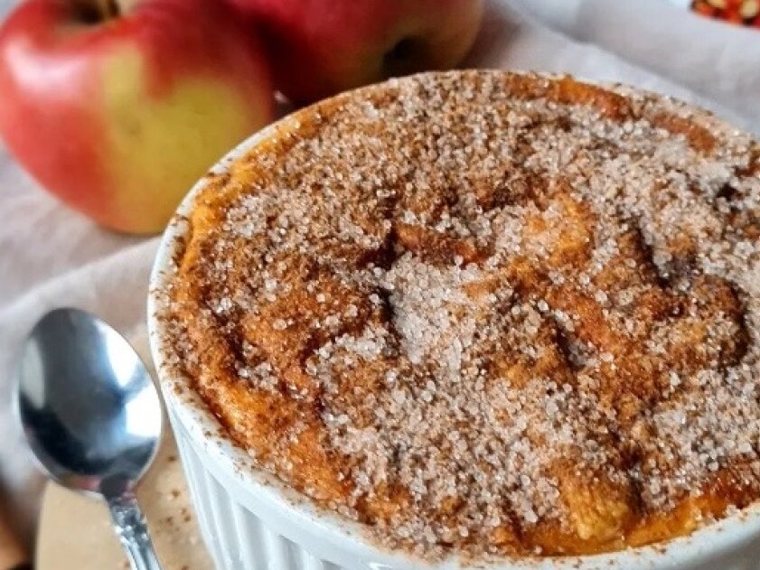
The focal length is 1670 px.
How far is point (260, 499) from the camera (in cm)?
23.0
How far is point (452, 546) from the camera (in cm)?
22.4
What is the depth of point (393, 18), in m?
0.355
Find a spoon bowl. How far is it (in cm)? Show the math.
Location: (88, 404)
Edges: (55, 312), (118, 494)
Span in pixels = √((118 - 55)² + (494 - 312)²) = 193 px
Real span ≈ 3.4 cm
Distance = focal length · real span / span in pixels = 1670 · 3.4 / 193 = 29.4 cm
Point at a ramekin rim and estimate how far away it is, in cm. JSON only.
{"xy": [538, 565], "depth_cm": 22.2}
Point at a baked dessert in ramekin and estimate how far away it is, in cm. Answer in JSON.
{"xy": [512, 397], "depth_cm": 23.8}
